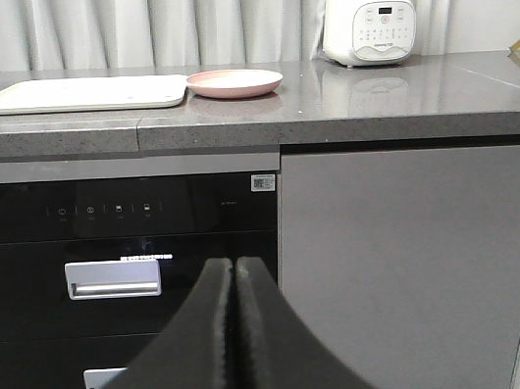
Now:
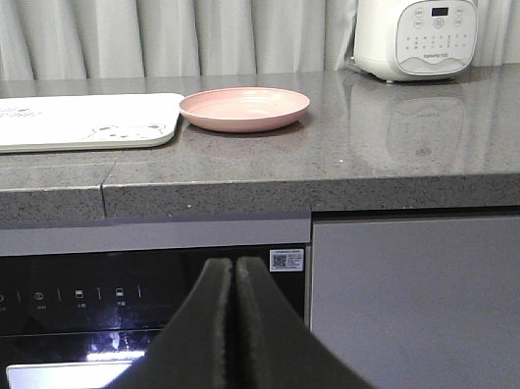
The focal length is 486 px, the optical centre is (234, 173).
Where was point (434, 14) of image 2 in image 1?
[380, 12]
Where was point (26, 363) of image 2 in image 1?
[80, 261]
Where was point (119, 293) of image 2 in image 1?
[146, 207]
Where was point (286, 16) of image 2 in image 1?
[269, 16]
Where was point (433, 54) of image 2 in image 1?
[381, 44]
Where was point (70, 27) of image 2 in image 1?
[94, 26]
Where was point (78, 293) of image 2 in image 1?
[117, 208]
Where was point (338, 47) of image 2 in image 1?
[312, 41]
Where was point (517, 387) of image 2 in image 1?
[432, 279]
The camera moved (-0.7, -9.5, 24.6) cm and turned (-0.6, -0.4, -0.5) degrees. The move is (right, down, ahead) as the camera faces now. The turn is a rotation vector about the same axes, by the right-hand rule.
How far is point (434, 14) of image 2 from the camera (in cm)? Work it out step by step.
In image 1: (380, 12)
Lens distortion: small
Corrected for the turn = (380, 12) rotated by (0.6, 0.4, 0.5) degrees = (386, 7)
Shift in x = 386 - 434 = -48 px
Pixels from centre = 386 - 234 = 152 px
Depth = (focal length * move right - pixels from centre * move ahead) / shift = (486 * (-0.7) - 152 * 24.6) / (-48) = (-340.2 - 3739.2) / (-48) = -4079.4 / (-48) = 85.0 cm
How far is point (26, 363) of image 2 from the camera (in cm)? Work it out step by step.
In image 1: (80, 261)
Lens distortion: small
Corrected for the turn = (80, 261) rotated by (0.6, 0.4, 0.5) degrees = (83, 254)
Shift in y = 254 - 363 = -109 px
Pixels from centre = 254 - 173 = 81 px
Depth = (focal length * move down - pixels from centre * move ahead) / shift = (486 * (-9.5) - 81 * 24.6) / (-109) = (-4617 - 1992.6) / (-109) = -6609.6 / (-109) = 60.6 cm
